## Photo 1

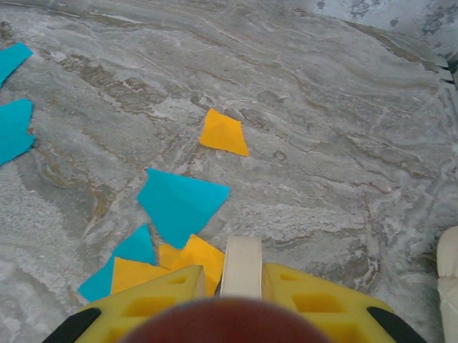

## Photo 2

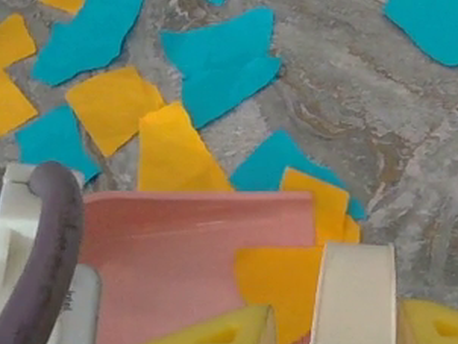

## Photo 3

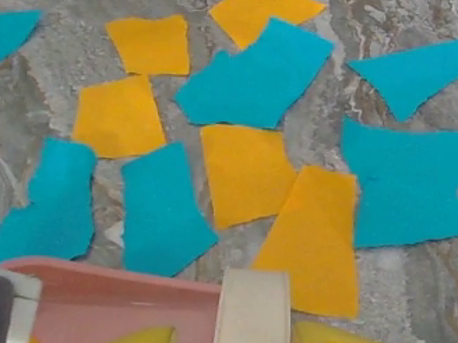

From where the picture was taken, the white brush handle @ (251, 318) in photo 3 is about 3.7 in away.
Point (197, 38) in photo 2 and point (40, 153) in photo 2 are 4.4 in apart.
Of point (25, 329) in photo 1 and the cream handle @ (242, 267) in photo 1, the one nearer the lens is the cream handle @ (242, 267) in photo 1.
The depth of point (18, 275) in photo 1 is 8.2 in.
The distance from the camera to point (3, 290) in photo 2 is 6.9 in.
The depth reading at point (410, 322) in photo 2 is 3.2 in.
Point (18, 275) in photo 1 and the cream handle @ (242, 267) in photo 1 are 8.3 in apart.
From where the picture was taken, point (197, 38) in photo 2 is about 14.6 in away.
